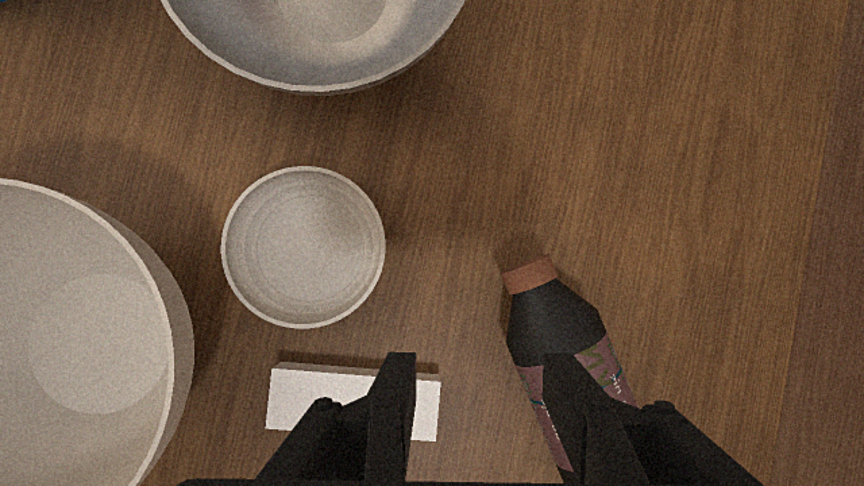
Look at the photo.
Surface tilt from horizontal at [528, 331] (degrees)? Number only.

51

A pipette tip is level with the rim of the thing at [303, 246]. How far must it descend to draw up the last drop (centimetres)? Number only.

1.8

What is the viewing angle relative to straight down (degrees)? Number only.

4

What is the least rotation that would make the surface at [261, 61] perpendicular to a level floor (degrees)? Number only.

42

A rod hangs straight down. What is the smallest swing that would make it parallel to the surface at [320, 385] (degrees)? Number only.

90

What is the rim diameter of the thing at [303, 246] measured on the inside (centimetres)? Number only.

8.9

